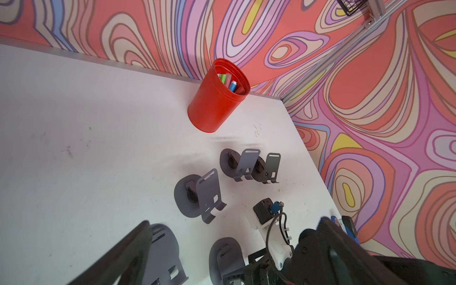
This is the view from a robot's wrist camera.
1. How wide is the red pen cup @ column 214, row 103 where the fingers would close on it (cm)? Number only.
9.7
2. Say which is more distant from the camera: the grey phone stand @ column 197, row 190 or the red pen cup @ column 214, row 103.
red pen cup
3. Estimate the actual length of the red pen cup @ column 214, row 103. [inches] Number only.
7.2
